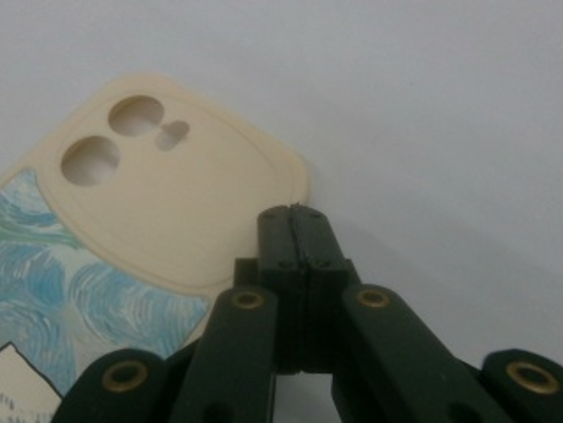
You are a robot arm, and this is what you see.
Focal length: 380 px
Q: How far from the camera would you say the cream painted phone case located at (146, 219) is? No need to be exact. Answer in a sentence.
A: The cream painted phone case located at (146, 219) has a depth from the camera of 9 cm.
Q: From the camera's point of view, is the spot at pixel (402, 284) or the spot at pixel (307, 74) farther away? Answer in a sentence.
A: Between the spot at pixel (307, 74) and the spot at pixel (402, 284), the object deeper in the scene is the spot at pixel (307, 74).
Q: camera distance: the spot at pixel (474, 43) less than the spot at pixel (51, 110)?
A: No
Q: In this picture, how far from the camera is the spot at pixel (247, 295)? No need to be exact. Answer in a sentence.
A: The camera sees the spot at pixel (247, 295) at a depth of 7 cm.
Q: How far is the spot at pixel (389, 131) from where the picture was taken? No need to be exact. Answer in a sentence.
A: The spot at pixel (389, 131) is at a depth of 14 cm.
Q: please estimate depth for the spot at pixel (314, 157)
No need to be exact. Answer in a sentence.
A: In camera coordinates, the spot at pixel (314, 157) has a depth of 14 cm.
